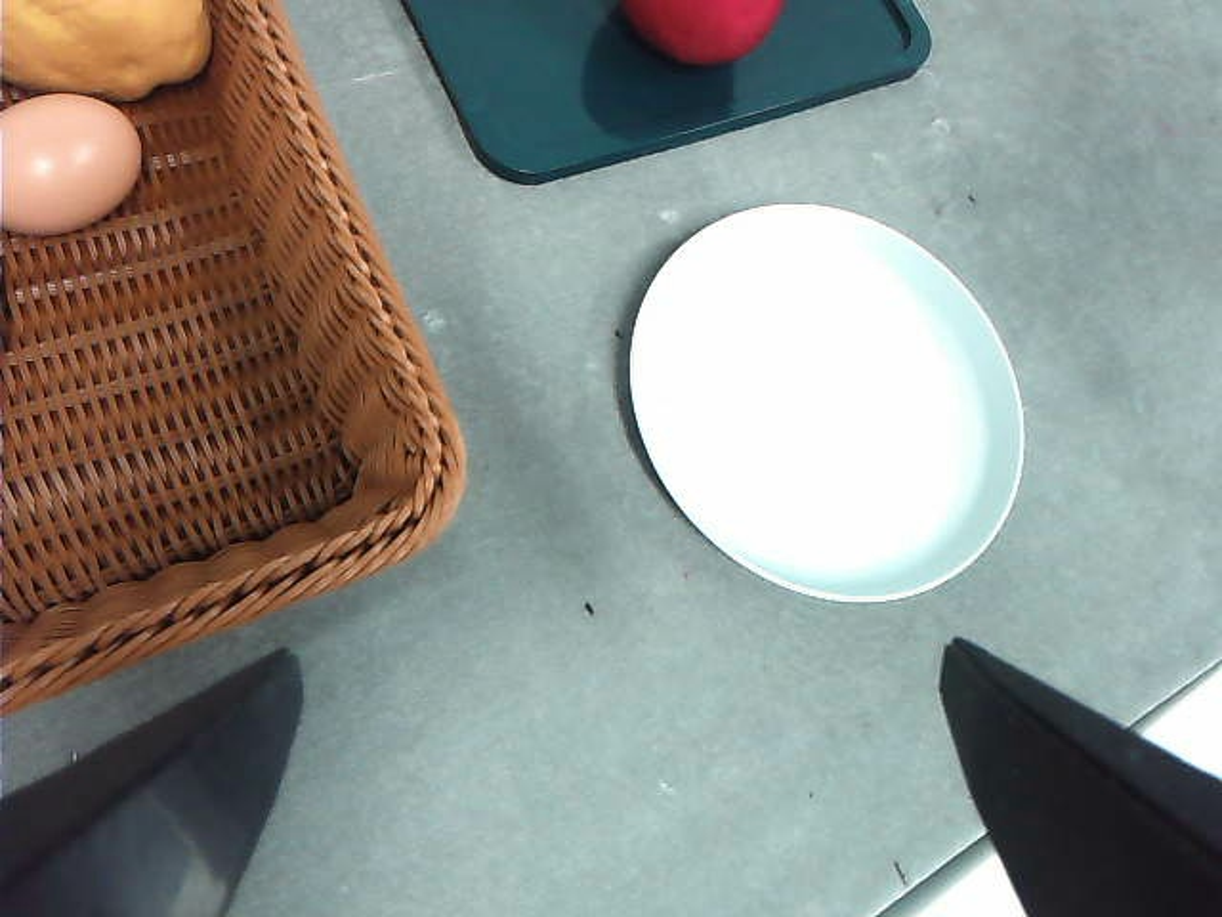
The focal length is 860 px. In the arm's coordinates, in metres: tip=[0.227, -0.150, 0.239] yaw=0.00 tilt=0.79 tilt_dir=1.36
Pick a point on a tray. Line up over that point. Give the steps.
Tray: pixel (556, 86)
Going straight down, the gripper lands at: (506, 772)
Gap right in the image ~ 0.005 m
Gap up in the image ~ 0.307 m
Image right, in the arm's axes = (cos(yaw), sin(yaw)) = (cos(0.00), sin(0.00)) = (1.000, 0.000)
Image up, in the arm's axes = (-sin(yaw), cos(yaw)) = (0.000, 1.000)
Move = gap right * image right + gap up * image up = 0.005 * (1.000, 0.000) + 0.307 * (0.000, 1.000) = (0.005, 0.307) m
Target = tip + move = (0.227, -0.150) + (0.005, 0.307) = (0.232, 0.157) m
Length of the move = sqrt(0.005**2 + 0.307**2) = 0.307 m
Lined up to begin with (within 0.02 m)? 0.307 >= 0.02, so no
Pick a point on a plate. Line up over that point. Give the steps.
Plate: pixel (825, 402)
Going straight down, the gripper lands at: (506, 772)
Gap right in the image ~ 0.135 m
Gap up in the image ~ 0.160 m
Image right, in the arm's axes = (cos(yaw), sin(yaw)) = (cos(0.00), sin(0.00)) = (1.000, 0.000)
Image up, in the arm's axes = (-sin(yaw), cos(yaw)) = (0.000, 1.000)
Move = gap right * image right + gap up * image up = 0.135 * (1.000, 0.000) + 0.160 * (0.000, 1.000) = (0.135, 0.160) m
Target = tip + move = (0.227, -0.150) + (0.135, 0.160) = (0.362, 0.010) m
Length of the move = sqrt(0.135**2 + 0.160**2) = 0.209 m
Lined up to begin with (within 0.02 m)? 0.209 >= 0.02, so no
